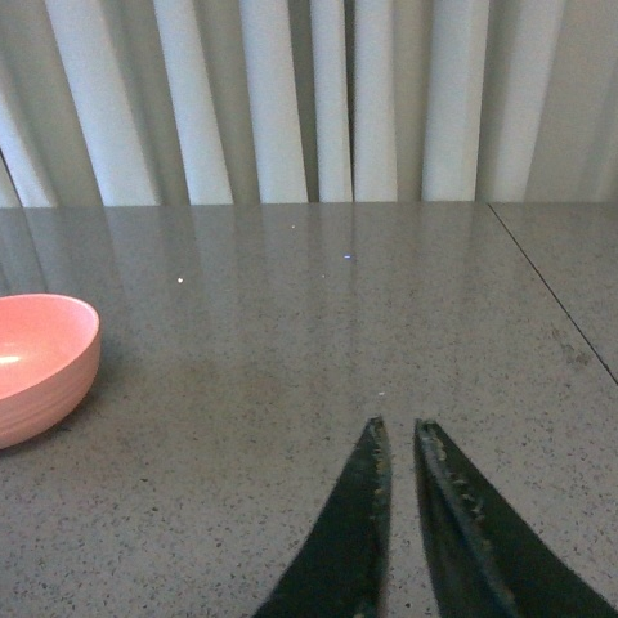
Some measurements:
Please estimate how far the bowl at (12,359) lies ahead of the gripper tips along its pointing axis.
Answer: approx. 23.8 cm
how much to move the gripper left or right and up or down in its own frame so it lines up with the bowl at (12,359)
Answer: left: 25.6 cm and down: 15.1 cm
